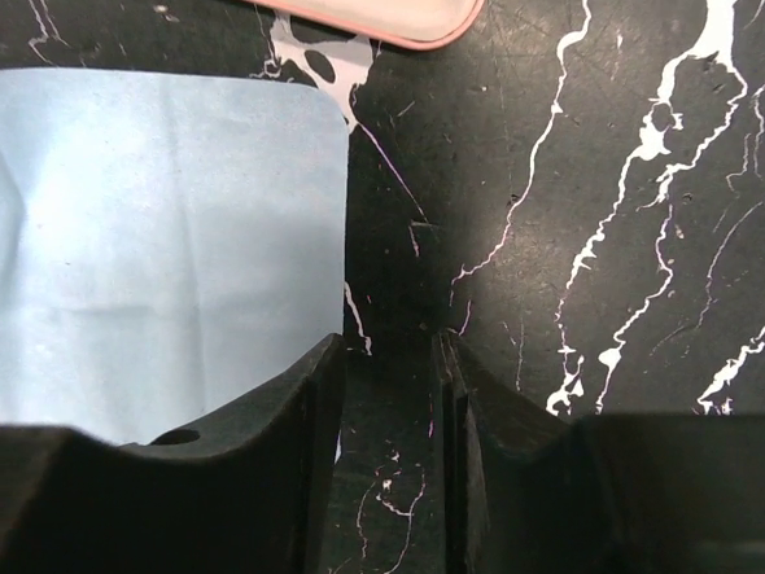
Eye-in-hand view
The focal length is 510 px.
> Tell me the sideways distance I'd have to cover to line up with the light blue cloth at pixel 174,205. Roughly is fine.
0.06 m to the left
> How far are you from the pink case at pixel 412,8? Measure from the fingertips. Roughly is fine.
Approximately 0.09 m
> Please estimate how far the light blue cloth at pixel 174,205 lies ahead of the gripper tips along its pointing axis. Roughly is fine.
Approximately 0.03 m
